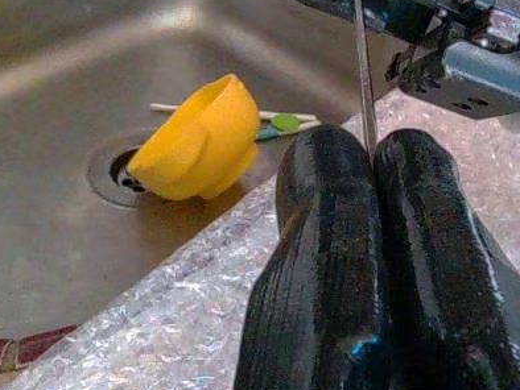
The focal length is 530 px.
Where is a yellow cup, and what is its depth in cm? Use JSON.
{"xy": [199, 136], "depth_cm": 37.6}
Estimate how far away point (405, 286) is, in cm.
6.6
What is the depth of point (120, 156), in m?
0.431
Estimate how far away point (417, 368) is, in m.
0.061
